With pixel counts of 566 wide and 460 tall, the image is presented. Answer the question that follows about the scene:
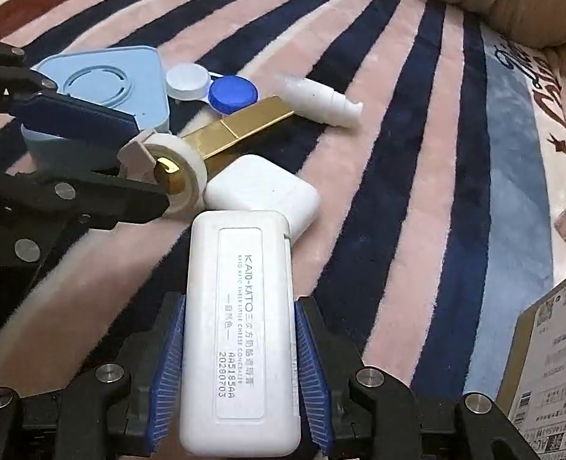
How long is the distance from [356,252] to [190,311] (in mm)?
102

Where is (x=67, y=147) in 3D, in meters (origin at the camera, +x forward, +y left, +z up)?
(0.155, 0.103, 0.039)

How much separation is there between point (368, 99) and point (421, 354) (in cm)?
18.4

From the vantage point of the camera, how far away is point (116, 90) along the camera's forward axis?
0.174 metres

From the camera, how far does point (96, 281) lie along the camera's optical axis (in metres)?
0.147

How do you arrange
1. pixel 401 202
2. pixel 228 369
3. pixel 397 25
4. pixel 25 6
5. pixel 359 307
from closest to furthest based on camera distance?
pixel 228 369
pixel 359 307
pixel 401 202
pixel 25 6
pixel 397 25

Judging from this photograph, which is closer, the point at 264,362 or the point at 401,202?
the point at 264,362

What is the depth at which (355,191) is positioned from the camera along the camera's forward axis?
210 millimetres

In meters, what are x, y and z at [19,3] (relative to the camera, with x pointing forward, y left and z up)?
(0.249, 0.256, 0.227)

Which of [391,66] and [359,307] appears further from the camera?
[391,66]

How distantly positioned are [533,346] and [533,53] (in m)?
0.544

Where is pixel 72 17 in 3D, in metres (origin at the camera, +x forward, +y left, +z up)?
(0.248, 0.180, 0.187)

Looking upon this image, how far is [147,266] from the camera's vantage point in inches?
6.21

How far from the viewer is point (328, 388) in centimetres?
8.0

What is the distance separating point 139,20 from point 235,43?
0.290 ft

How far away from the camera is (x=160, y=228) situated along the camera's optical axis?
170mm

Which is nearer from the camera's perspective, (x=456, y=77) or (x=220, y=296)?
(x=220, y=296)

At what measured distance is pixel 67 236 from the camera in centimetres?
15.5

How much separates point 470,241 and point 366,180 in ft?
0.253

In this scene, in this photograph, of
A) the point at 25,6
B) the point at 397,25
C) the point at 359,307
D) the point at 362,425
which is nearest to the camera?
the point at 362,425

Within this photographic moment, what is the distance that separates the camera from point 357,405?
7.6 cm

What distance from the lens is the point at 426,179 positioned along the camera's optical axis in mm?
230

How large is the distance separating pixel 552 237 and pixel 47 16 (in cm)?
46.3
